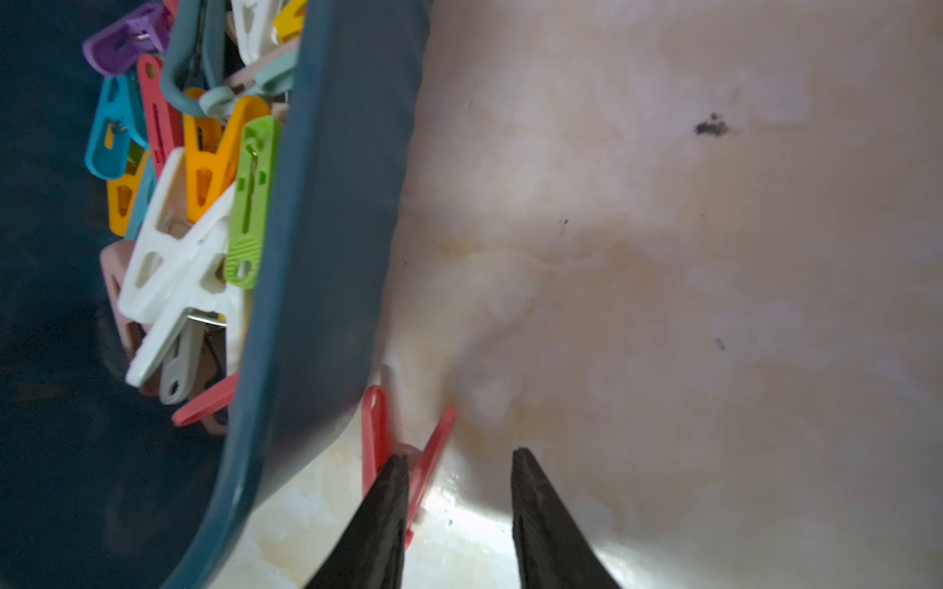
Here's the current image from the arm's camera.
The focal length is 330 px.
<question>If the purple clothespin at <139, 35> must end up exactly halfway across the photo, which way does it travel, right or left?</question>
<answer>Right</answer>
<question>Which one, the red clothespin at <381, 444> or the purple clothespin at <139, 35>, is not the rightmost of the two?</question>
<answer>The purple clothespin</answer>
<question>To crop away whatever lies beyond the teal clothespin at <119, 127>, on the side opposite the red clothespin at <381, 444>, which edge of the image would you trim, right or left?</question>
<answer>Left</answer>
